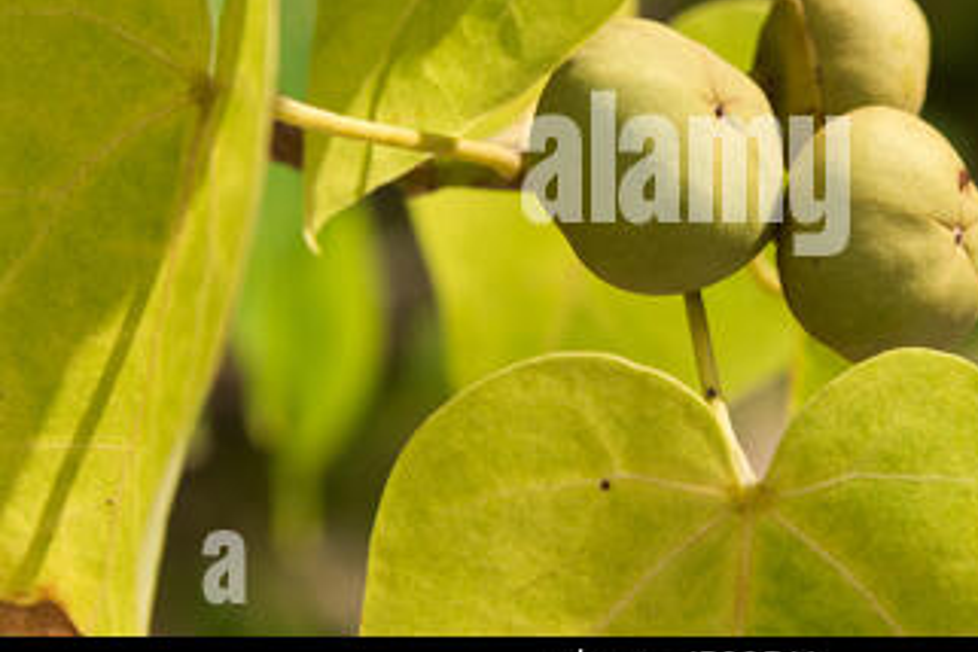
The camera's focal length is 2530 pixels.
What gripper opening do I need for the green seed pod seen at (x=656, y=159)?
Maybe 30 mm.

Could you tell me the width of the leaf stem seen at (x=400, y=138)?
The leaf stem seen at (x=400, y=138): about 3 mm.

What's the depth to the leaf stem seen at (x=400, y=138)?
That's 307 mm.

